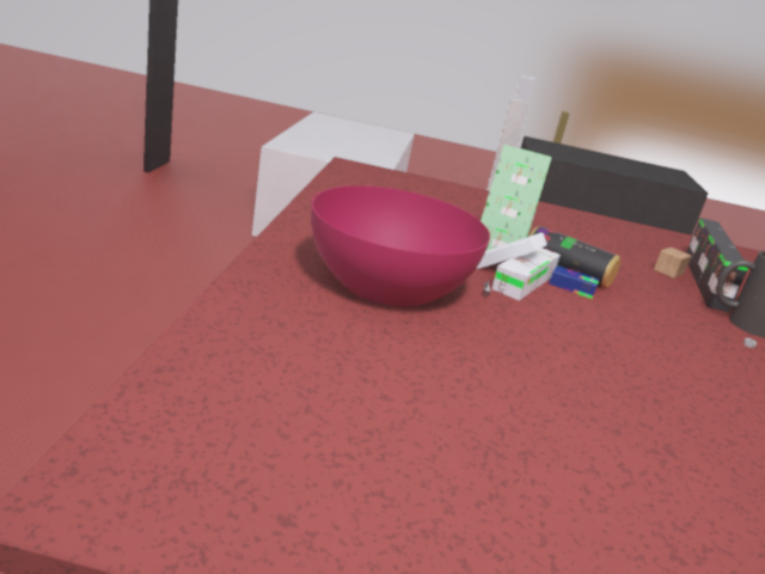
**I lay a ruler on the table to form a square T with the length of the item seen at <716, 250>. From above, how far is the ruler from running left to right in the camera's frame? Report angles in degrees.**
10°

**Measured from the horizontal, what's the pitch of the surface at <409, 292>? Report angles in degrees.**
56°

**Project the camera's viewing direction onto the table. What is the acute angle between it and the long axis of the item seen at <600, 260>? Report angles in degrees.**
57°

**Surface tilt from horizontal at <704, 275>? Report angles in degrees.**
90°

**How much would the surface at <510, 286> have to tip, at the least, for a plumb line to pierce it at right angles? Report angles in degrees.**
90°

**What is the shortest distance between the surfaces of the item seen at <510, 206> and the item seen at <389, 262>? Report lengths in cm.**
13.3 cm

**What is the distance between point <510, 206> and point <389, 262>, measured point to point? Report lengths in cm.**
35.4 cm

